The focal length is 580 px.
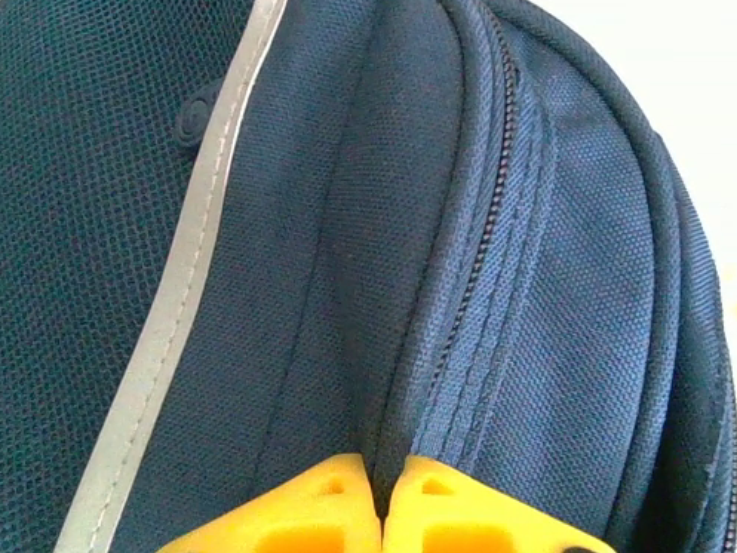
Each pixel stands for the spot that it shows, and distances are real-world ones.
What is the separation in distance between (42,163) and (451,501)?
105 millimetres

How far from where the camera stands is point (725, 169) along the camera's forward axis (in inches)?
19.42

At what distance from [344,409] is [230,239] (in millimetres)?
39

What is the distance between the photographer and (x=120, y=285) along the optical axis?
0.374 ft

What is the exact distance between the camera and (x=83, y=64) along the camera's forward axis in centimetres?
12.0

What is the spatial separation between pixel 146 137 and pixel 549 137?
7.9 centimetres

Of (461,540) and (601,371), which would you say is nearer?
(461,540)

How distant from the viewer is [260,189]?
0.11 metres

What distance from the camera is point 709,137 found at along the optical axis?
489mm

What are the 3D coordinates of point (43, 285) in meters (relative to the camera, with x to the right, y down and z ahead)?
(-0.067, 0.002, 0.118)

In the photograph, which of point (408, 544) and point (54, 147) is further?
point (54, 147)

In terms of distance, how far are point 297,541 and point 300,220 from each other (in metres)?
0.06

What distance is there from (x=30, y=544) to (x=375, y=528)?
0.08m

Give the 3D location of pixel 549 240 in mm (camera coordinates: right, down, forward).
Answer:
(32, -6, 101)

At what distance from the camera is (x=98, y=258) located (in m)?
0.12

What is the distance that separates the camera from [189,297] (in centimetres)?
11.0

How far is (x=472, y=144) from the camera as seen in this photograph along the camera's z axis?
8.9cm

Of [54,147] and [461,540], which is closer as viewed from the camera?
[461,540]

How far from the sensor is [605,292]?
0.10m

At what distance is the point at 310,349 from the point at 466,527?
4.3 centimetres

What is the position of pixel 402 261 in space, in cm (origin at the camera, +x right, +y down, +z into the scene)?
(0.5, -0.2, 9.0)
